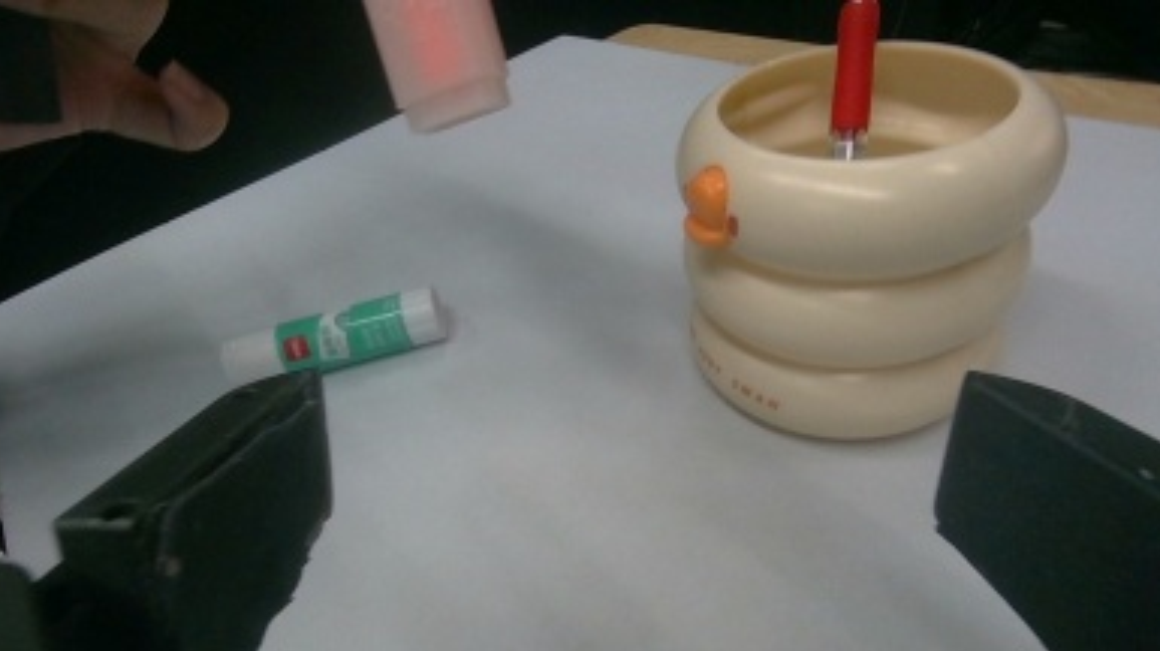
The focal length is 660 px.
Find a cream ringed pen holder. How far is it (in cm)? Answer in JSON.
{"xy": [857, 257], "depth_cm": 16.5}
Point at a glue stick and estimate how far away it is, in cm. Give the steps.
Position in the image: (387, 323)
Opposite edges: (226, 367), (439, 311)
Size in pixels = √((439 - 226)² + (367 - 311)²) = 220 px
Actual size ≈ 9.6 cm
Distance = focal length · actual size / size in pixels = 660 · 9.6 / 220 = 28.8 cm
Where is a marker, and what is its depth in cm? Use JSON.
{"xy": [851, 125], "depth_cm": 20.3}
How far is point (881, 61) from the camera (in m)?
0.21
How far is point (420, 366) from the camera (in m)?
0.29
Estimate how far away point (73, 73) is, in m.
0.20
